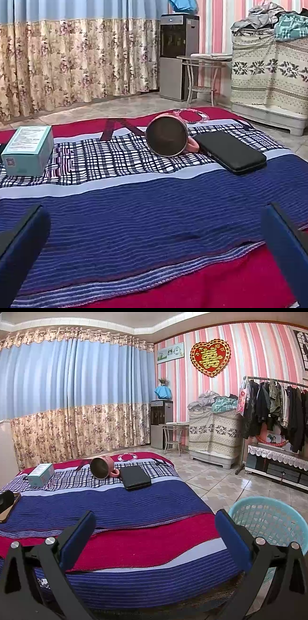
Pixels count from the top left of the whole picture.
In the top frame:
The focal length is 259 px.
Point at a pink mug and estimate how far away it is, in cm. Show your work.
Location: (168, 136)
Opposite edges: (167, 113), (174, 156)
Size in the image = sqrt((174 - 167)^2 + (156 - 113)^2) = 44 px
True size: about 8.0 cm
Distance from the camera = focal length * true size / size in the image = 259 * 8.0 / 44 = 47.1 cm
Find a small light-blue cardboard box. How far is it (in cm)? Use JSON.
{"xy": [28, 149], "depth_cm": 38.9}
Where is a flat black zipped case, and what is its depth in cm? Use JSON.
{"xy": [231, 150], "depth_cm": 46.0}
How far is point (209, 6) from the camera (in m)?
2.67
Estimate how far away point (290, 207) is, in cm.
31.9
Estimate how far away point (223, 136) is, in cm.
52.0
